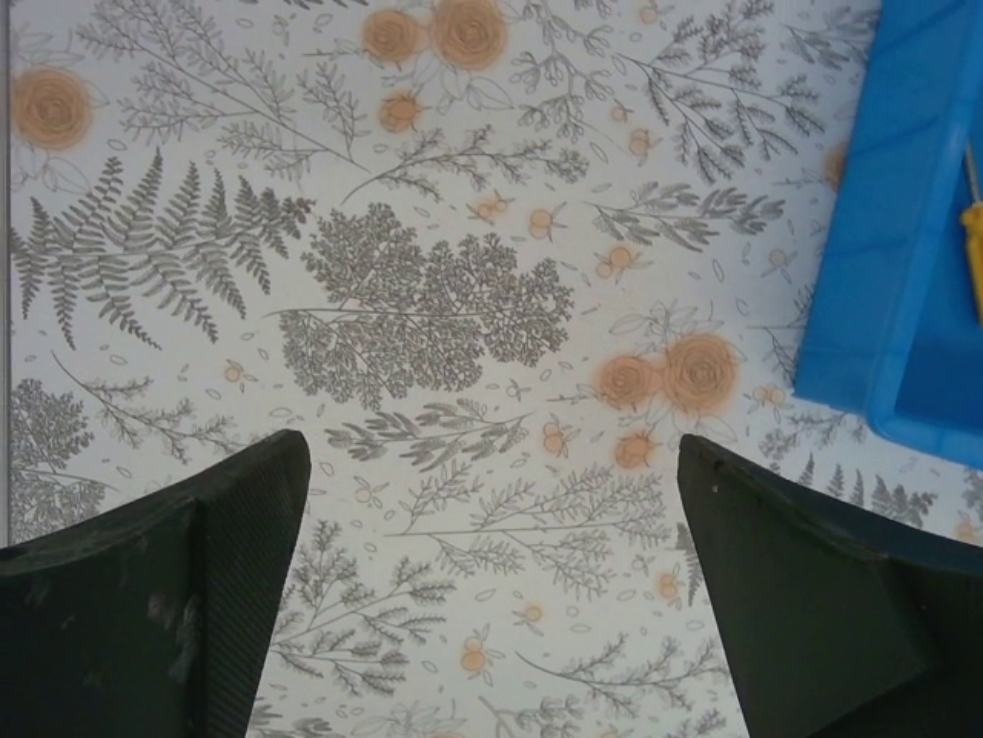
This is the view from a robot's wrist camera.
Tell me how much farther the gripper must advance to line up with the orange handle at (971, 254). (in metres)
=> 0.18
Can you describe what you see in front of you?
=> I'm looking down at a pale surface printed with plants and flowers, with my two dark gripper fingers at the lower left and lower right. At the right edge is part of a blue plastic container, and inside it is a tool with a yellow handle and a thin metal shaft. Nothing is resting on the surface between my fingers.
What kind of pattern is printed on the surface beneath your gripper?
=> Grey ferns and sprigs with orange flowers
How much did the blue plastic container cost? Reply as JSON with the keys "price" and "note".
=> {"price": null, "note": "I can't tell what the container cost from a photo."}
